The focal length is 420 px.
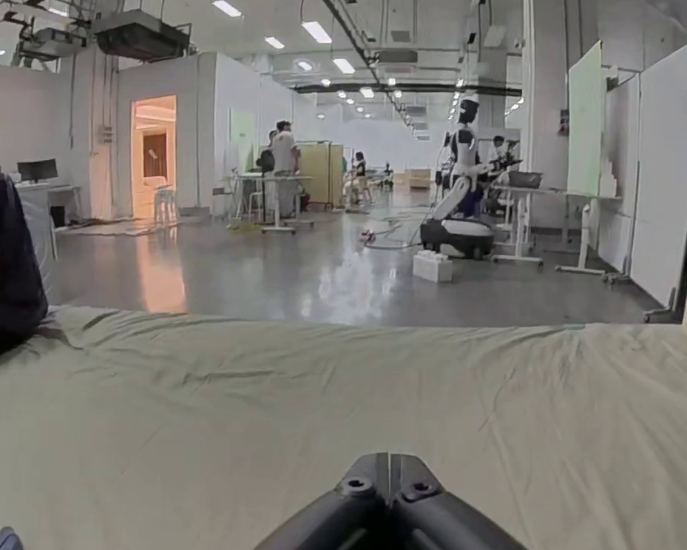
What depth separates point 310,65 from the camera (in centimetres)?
698.3

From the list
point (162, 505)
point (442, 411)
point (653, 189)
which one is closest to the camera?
point (162, 505)

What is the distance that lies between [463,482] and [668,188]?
281.3 cm

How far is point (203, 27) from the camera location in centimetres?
662.9

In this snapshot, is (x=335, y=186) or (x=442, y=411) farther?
(x=335, y=186)

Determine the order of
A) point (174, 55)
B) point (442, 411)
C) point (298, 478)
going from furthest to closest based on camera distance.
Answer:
1. point (174, 55)
2. point (442, 411)
3. point (298, 478)

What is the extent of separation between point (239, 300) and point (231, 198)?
427.6cm

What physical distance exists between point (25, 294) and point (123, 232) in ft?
18.62

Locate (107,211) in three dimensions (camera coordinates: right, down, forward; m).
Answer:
(-4.352, -1.154, 6.951)

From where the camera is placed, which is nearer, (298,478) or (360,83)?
(298,478)

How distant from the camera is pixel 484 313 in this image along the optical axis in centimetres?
246.9

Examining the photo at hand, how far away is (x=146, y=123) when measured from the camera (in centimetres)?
694.0

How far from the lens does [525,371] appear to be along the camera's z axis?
0.70m

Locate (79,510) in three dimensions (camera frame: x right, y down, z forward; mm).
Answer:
(-313, 266, 377)

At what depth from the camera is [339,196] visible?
676.1 centimetres

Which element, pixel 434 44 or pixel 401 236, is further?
pixel 434 44

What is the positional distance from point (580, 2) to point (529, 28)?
37.79 inches

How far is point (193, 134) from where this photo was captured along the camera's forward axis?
22.199 feet

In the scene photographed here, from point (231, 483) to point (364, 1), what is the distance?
7.87m

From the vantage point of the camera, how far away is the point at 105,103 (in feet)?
21.41

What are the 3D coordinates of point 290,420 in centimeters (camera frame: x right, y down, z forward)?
(-8.1, 21.2, 59.2)

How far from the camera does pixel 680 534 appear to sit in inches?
11.37

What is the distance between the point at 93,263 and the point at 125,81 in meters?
4.44
